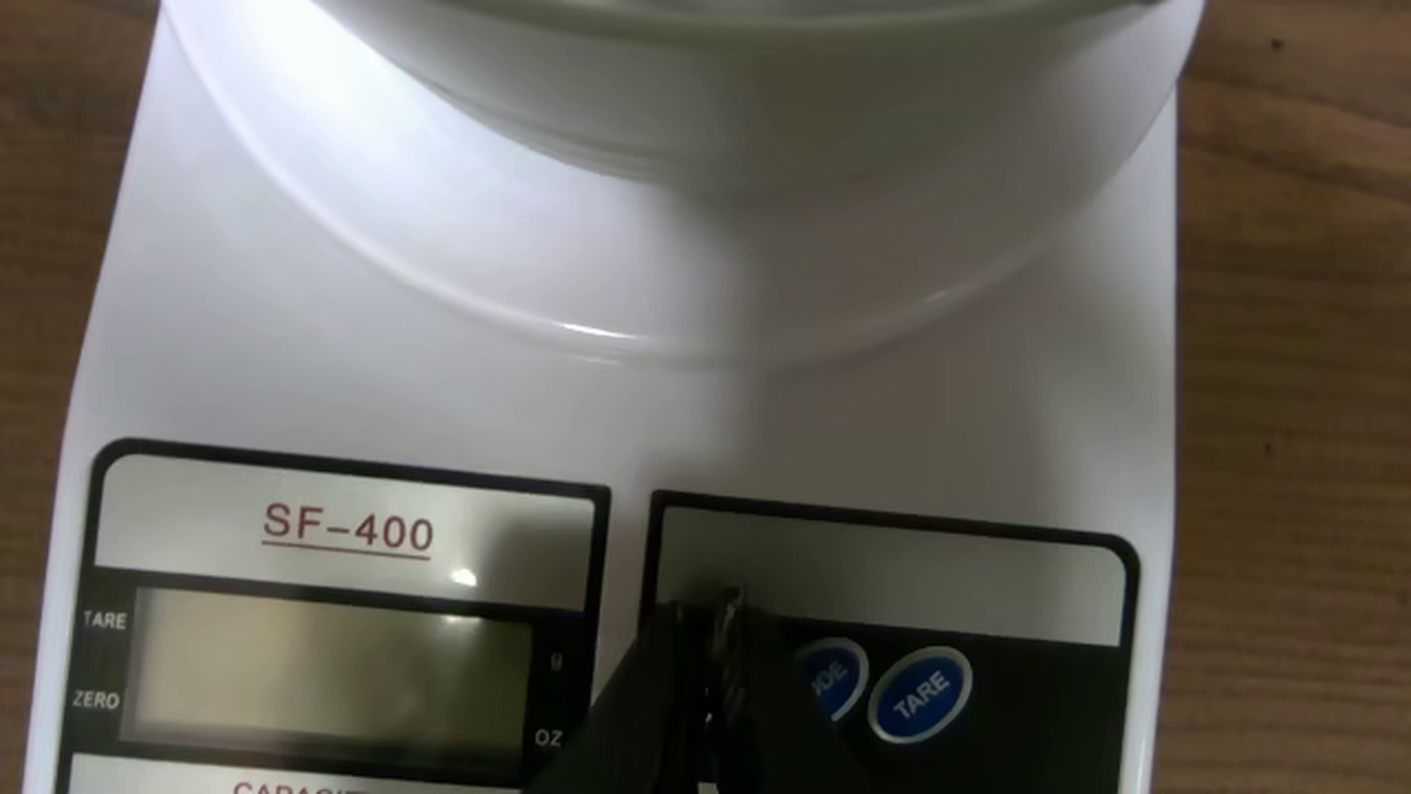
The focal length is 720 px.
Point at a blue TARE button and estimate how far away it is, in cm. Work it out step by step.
Pixel: (922, 687)
Opposite edges: (879, 736), (961, 653)
Span in the image = sqrt((961 - 879)^2 + (736 - 653)^2) = 117 px
Actual span: about 1.6 cm
Depth = focal length * actual span / span in the image = 720 * 1.6 / 117 = 9.8 cm
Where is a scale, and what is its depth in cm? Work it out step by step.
Pixel: (508, 395)
Opposite edges: (73, 397), (1171, 397)
Span in the image = 1171 - 73 = 1098 px
Actual span: about 15.0 cm
Depth = focal length * actual span / span in the image = 720 * 15.0 / 1098 = 9.8 cm
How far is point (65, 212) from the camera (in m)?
0.12
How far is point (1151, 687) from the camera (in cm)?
9.8
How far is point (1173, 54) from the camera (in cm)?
9.5
